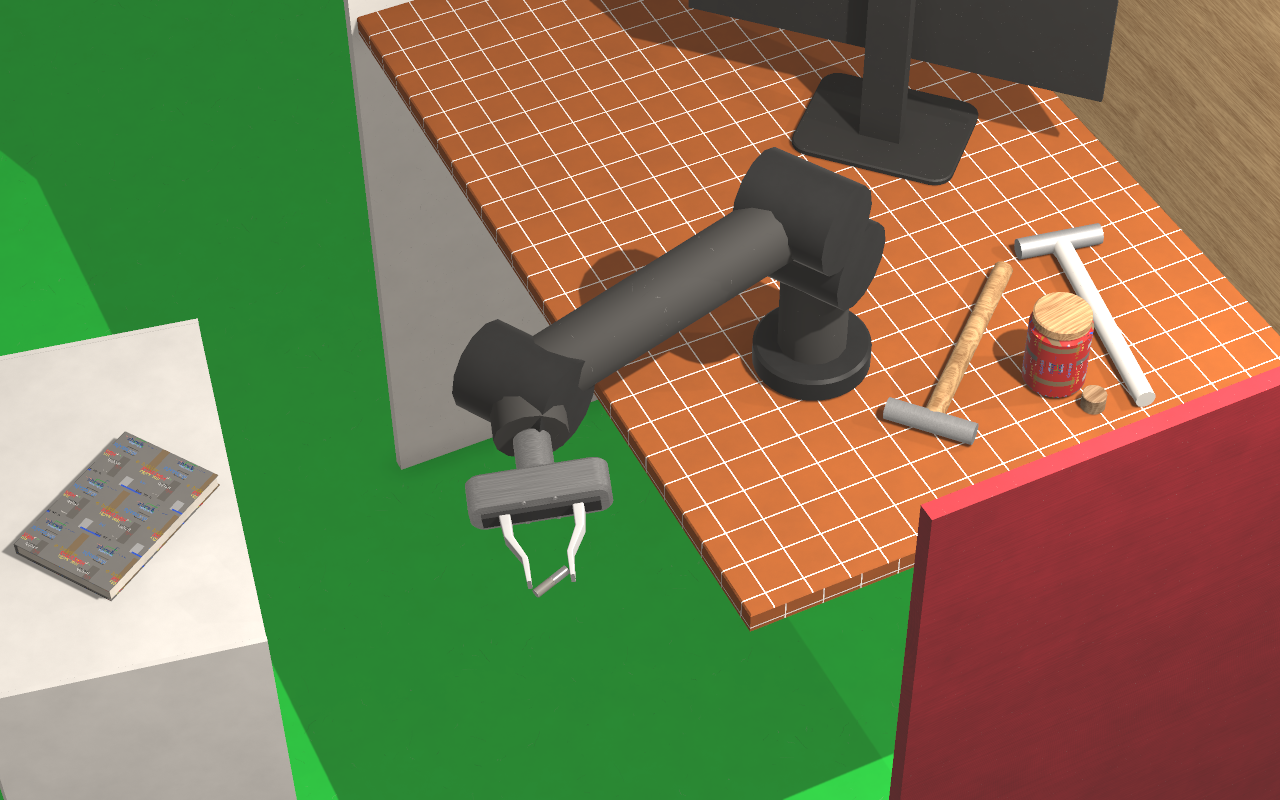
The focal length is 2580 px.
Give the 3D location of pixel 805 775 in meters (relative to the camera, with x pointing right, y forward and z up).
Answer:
(0.248, 3.868, -0.563)

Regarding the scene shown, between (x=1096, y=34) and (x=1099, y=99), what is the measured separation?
0.101 meters

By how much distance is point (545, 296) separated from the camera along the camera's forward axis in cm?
322.5

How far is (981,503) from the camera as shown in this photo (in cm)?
229.6

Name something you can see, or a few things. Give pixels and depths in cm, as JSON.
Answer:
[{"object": "jar", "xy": [1058, 344], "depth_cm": 302.7}]

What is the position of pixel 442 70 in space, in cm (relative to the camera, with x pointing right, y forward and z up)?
(-27.0, 352.9, 45.1)

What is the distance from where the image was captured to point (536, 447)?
2.817 metres

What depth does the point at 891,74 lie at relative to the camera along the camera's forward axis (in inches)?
130.86

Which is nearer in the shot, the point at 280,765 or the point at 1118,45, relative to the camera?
the point at 280,765

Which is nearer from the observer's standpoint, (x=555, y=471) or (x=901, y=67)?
(x=555, y=471)

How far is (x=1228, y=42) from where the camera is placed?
3.681 meters

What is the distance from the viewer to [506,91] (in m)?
3.497

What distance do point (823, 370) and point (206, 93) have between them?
87.70 inches

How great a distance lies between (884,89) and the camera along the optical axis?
3.345 meters

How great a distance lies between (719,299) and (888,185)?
0.556 m

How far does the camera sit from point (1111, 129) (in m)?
4.067

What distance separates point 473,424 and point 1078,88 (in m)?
1.399
